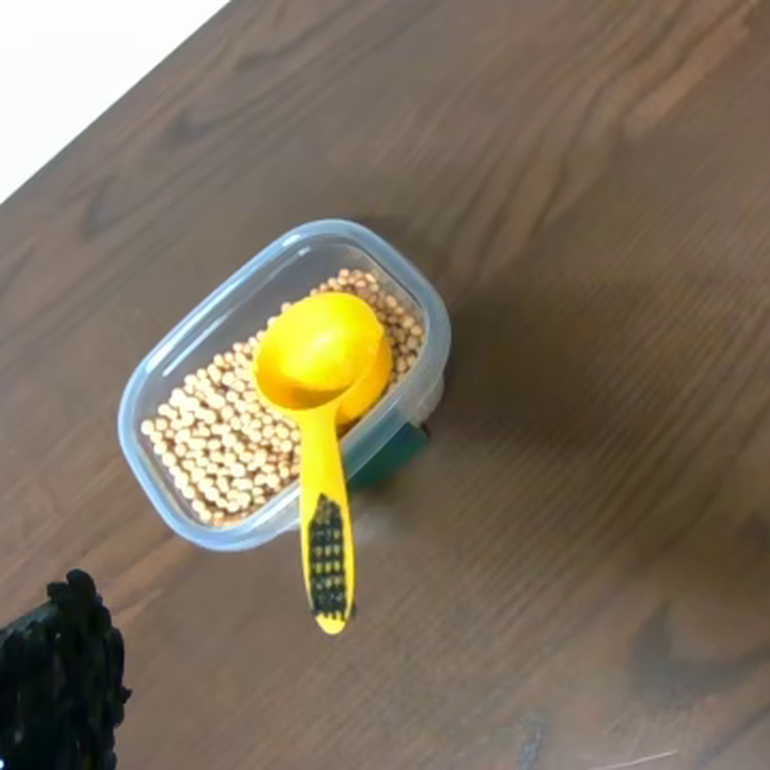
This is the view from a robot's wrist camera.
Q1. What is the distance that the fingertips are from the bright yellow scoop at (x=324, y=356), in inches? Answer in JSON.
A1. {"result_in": 9.9}

